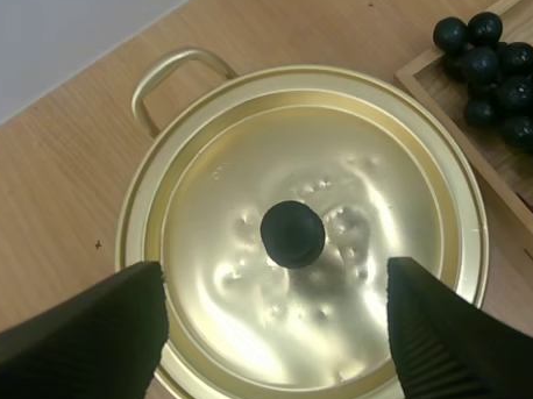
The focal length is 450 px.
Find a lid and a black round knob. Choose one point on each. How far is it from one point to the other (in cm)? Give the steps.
Lid: pixel (263, 353), depth ~ 20.2 cm
Black round knob: pixel (291, 229), depth ~ 18.5 cm
Difference in the image plane ~ 5.9 cm
Depth difference = 20.2 - 18.5 = 1.7 cm
Distance = sqrt(difference in the image plane**2 + depth difference**2) = sqrt(5.9**2 + 1.7**2) = 6.1 cm
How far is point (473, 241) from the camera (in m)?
0.205
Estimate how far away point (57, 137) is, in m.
0.314
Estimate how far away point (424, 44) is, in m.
0.315
